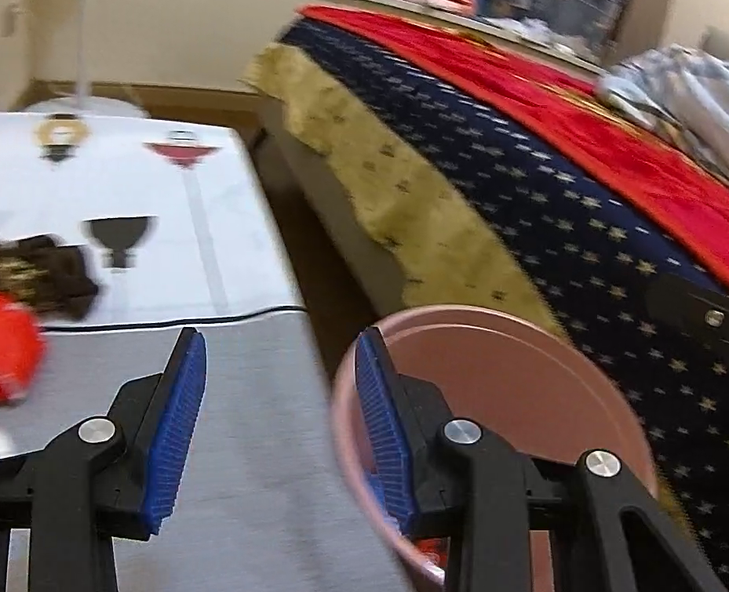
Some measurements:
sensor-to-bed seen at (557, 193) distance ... 407 millimetres
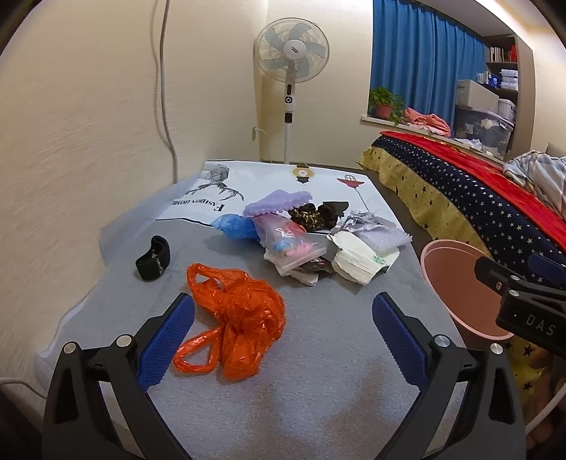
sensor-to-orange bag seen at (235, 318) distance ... 180 millimetres
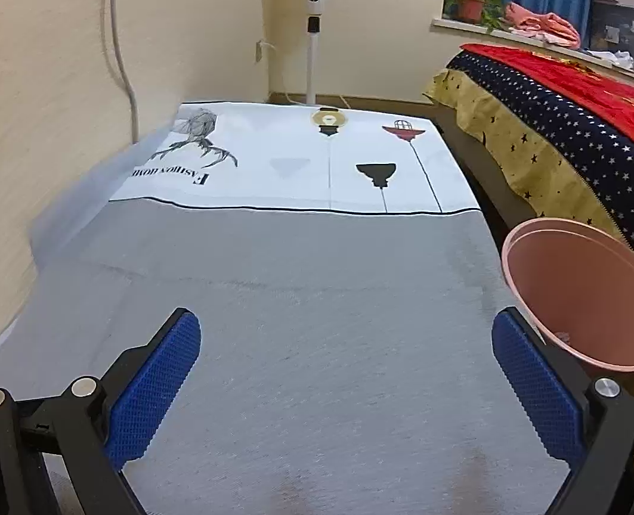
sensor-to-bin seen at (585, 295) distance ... 431 millimetres
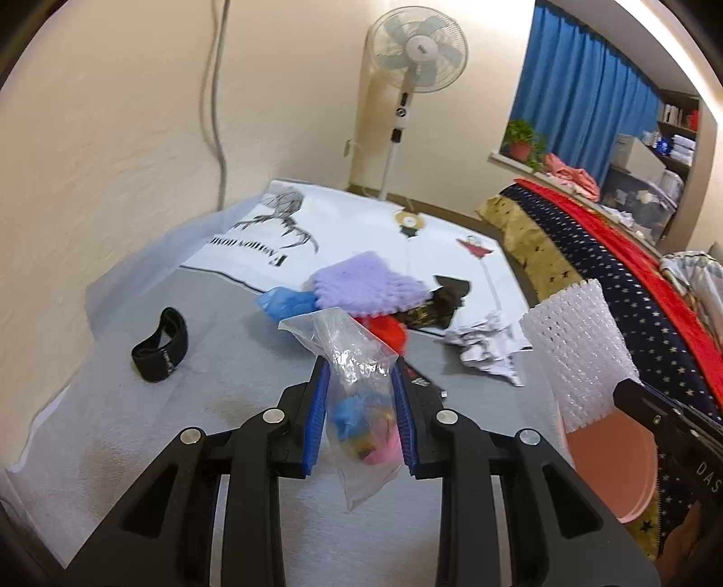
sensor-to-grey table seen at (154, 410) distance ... 158 millimetres
